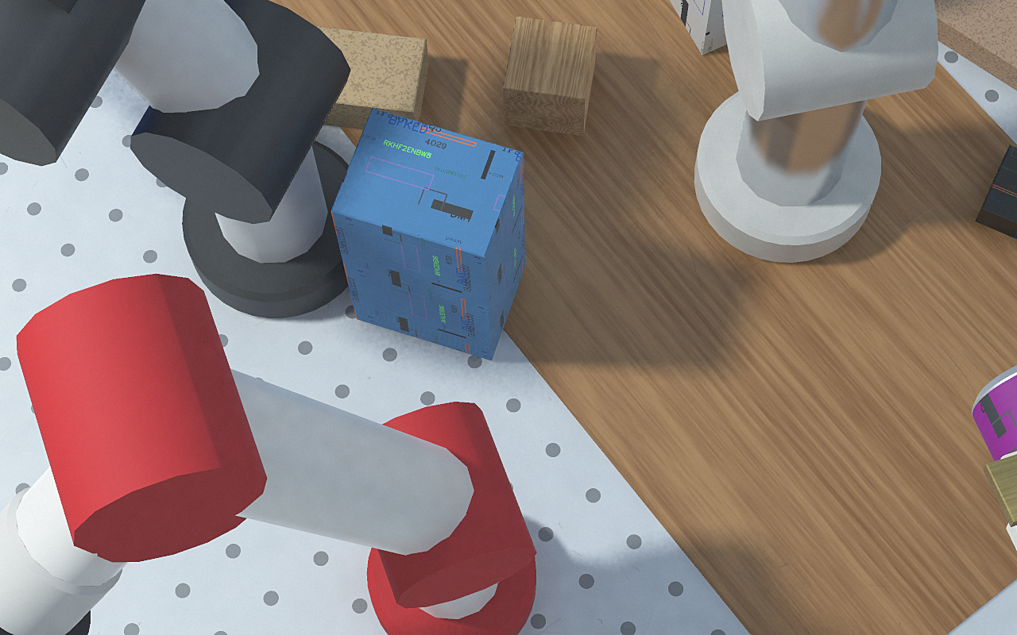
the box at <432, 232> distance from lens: 40.9 inches
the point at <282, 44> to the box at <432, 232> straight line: 5.0 inches
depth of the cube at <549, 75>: 47.1 inches
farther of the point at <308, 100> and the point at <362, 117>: the point at <362, 117>
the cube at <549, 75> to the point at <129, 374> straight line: 21.8 inches
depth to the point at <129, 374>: 27.3 inches
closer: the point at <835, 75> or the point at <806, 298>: the point at <835, 75>
